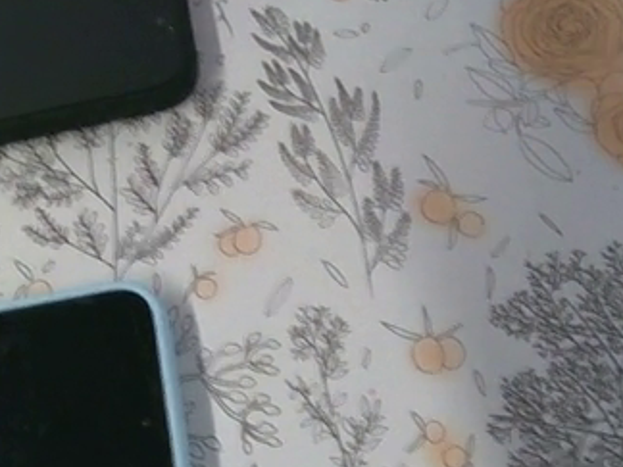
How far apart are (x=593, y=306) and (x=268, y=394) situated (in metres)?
0.098

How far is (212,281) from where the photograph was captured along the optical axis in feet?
0.850

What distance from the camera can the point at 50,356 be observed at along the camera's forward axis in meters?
0.239

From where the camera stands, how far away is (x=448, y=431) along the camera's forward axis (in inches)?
9.50

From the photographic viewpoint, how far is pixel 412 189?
0.270 m

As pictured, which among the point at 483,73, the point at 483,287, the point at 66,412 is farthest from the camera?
the point at 483,73

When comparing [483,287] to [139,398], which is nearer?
[139,398]

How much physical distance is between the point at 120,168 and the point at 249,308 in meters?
0.067

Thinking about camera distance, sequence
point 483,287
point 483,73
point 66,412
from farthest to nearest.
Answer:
1. point 483,73
2. point 483,287
3. point 66,412

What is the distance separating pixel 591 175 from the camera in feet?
0.884

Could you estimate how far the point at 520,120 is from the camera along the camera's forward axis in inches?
10.92

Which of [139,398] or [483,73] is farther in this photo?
[483,73]

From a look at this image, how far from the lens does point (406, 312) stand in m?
0.255

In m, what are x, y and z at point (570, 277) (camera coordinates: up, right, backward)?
(-0.013, 0.075, -0.258)

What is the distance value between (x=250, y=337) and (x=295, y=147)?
2.60 inches

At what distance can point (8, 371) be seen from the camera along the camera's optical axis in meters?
0.238

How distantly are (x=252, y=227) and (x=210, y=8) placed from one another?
8.7 cm

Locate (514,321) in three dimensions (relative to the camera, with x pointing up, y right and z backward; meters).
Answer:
(-0.026, 0.058, -0.253)

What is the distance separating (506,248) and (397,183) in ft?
0.128

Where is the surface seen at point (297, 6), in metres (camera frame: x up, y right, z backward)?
(0.080, -0.006, -0.297)

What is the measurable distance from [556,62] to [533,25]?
0.051 feet

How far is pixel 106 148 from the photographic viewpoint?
0.278m

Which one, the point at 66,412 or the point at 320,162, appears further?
the point at 320,162
